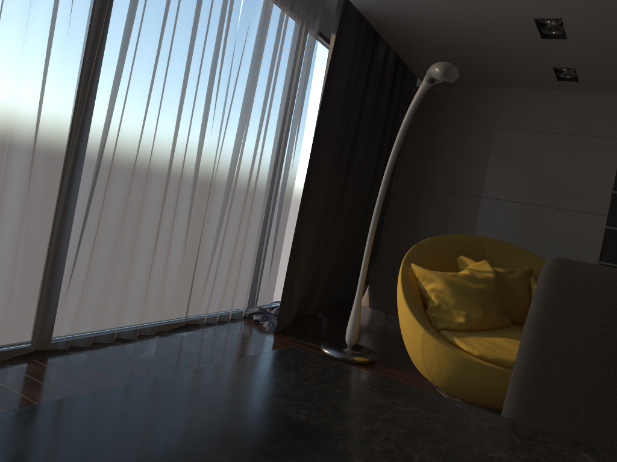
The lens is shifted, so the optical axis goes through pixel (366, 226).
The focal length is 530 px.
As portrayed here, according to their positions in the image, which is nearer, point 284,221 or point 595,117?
point 284,221

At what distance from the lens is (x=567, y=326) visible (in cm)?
97

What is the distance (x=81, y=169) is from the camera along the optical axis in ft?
8.66

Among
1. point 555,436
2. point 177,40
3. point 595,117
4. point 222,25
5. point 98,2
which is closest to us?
point 555,436

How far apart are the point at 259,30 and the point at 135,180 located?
4.68 feet

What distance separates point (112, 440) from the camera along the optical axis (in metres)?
0.41

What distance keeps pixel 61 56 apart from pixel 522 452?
8.60 feet

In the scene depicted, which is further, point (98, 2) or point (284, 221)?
point (284, 221)

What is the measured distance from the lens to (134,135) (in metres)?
2.87

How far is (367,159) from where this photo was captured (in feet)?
16.6

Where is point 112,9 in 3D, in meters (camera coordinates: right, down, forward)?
(-1.28, -1.09, 2.67)

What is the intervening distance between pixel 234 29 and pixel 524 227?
3.12m

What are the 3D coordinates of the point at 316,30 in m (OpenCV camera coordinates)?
(-0.42, -1.62, 4.39)

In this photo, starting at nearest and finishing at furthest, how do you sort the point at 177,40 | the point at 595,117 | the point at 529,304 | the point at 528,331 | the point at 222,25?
the point at 528,331, the point at 177,40, the point at 222,25, the point at 529,304, the point at 595,117

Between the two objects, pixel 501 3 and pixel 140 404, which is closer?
pixel 140 404

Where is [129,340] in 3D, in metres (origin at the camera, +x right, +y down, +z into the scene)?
(-1.40, 0.68, 3.12)

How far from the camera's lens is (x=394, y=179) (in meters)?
5.86

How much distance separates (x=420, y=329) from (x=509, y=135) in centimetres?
287

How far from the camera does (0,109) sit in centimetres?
223

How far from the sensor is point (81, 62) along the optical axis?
2.51 metres

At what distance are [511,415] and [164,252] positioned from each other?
8.99ft

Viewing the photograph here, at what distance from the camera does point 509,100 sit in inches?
204

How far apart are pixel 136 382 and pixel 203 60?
3.12m
